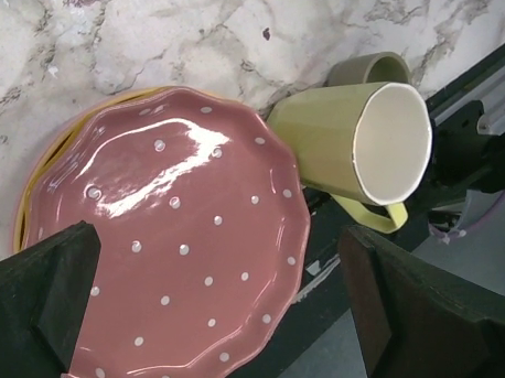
**Question:** If the gripper slid straight sideways into the mug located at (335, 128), which side of the mug, as the camera sees it, would take the hit, left or right? Answer in JSON.
**Answer:** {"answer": "left"}

**Question:** Would a rule saying the gripper must be to the left of the mug, in the camera's view, be satisfied? Answer in JSON.
**Answer:** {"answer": "yes"}

